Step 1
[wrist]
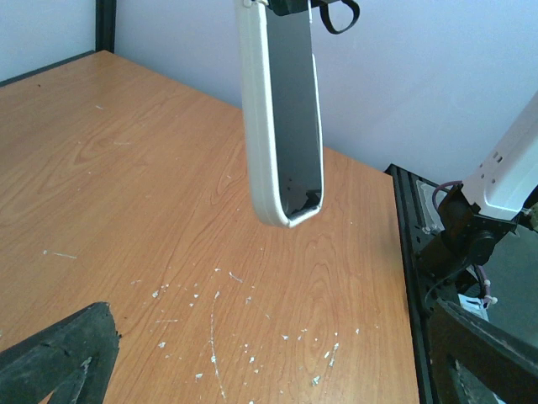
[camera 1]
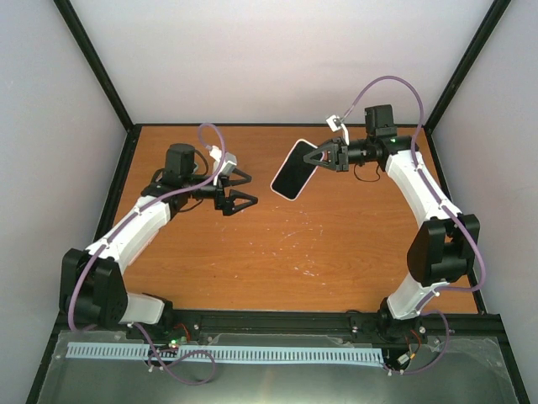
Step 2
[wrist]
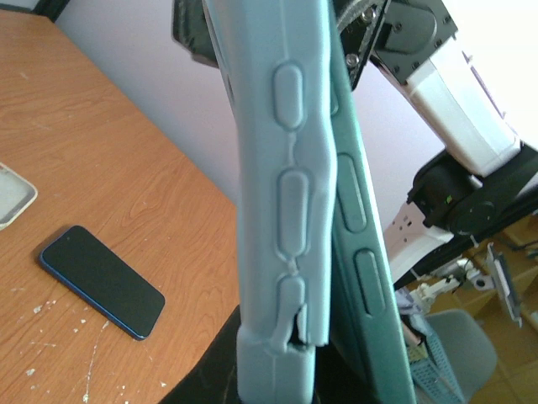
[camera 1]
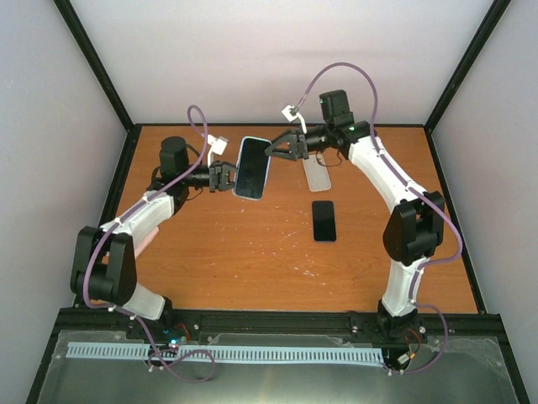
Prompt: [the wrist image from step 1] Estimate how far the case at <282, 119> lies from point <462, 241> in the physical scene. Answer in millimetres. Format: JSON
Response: {"answer_mm": 401}

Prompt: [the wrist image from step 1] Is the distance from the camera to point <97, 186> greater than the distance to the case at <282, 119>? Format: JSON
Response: {"answer": true}

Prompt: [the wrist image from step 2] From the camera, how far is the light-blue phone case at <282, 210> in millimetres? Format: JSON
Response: {"answer_mm": 41}

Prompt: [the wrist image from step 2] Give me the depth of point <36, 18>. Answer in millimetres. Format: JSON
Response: {"answer_mm": 610}

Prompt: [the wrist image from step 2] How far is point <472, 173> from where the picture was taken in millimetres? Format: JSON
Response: {"answer_mm": 383}

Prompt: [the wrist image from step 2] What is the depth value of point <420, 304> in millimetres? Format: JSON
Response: {"answer_mm": 1412}

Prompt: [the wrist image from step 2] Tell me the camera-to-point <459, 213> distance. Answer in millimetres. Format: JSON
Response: {"answer_mm": 382}

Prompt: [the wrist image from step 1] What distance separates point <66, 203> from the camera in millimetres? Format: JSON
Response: {"answer_mm": 399}

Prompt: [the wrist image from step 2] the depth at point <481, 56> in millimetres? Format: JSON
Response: {"answer_mm": 658}

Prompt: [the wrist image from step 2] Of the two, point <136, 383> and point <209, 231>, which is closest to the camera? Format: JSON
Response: {"answer": "point <136, 383>"}

